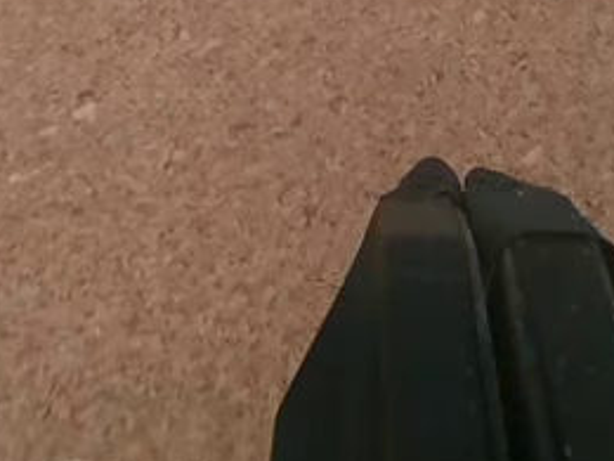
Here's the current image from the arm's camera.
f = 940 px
camera to pixel (79,209) distance pls
Use centimetres. Number only.
=> 15.4
Where along the depth axis is pixel (525,83), counting from the camera in centimetres? Number only.
=> 16.7
Does the camera see pixel (294,100) at a greater distance than pixel (412,332)? (yes/no)
=> yes
Is pixel (57,20) farther from the camera than pixel (123,398)? (yes/no)
=> yes
Where along the depth axis is pixel (234,1), counting from the camera in centimetres? Number only.
=> 18.3
